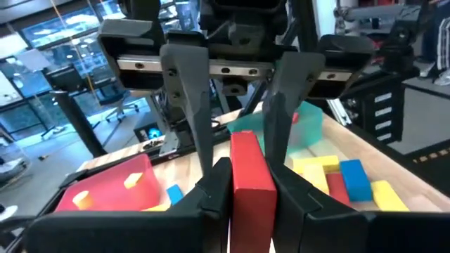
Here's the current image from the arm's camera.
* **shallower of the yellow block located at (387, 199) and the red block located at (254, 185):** the red block
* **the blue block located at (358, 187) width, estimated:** 3.1 cm
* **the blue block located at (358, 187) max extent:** 6.3 cm
